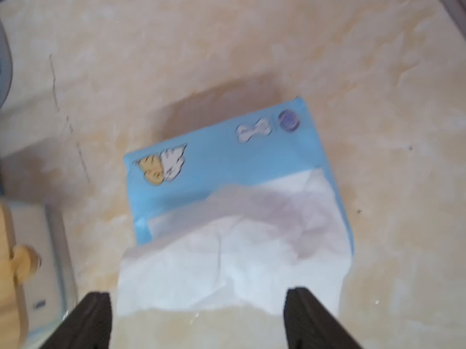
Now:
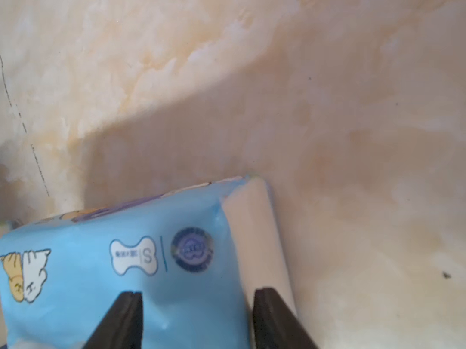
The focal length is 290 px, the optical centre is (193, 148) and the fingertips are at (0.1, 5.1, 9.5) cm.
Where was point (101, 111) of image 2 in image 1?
[152, 121]
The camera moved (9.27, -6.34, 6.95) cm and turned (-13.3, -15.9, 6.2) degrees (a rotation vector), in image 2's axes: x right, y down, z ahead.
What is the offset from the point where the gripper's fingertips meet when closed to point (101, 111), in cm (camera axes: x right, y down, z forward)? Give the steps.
Match in image 1: (152, 121)
Lens distortion: small
With the camera's turn undone = (152, 121) rotated by (13.3, 15.9, -6.2) degrees = (227, 51)
Shift in x = 227 - 101 = 126 px
Pixels from centre = 227 - 193 = 34 px
Depth = (focal length * move right - pixels from centre * move ahead) / shift = (290 * 9.27 - 34 * 6.95) / 126 = (2688.3 - 236.3) / 126 = 2452 / 126 = 19.5 cm
Right of the camera: about -6.2 cm
Down from the camera: about -2.3 cm
Offset = (right, down, depth) - fingertips = (-6.2, -2.3, 19.5) - (0.1, 5.1, 9.5) = (-6.3, -7.4, 10.0) cm
Would the fingertips close on that exact spot? no
